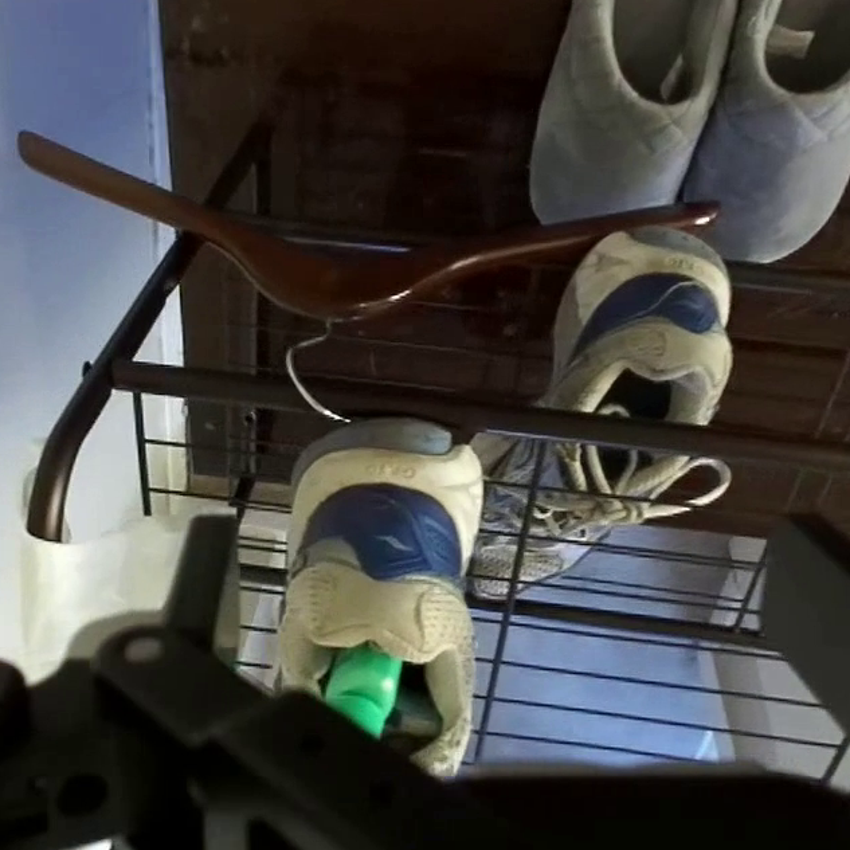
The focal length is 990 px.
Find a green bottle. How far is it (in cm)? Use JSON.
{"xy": [363, 689], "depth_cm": 37.6}
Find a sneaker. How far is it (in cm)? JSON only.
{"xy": [383, 570], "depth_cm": 37.6}
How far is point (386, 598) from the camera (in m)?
0.371
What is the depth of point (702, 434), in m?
0.422
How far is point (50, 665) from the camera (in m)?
0.419
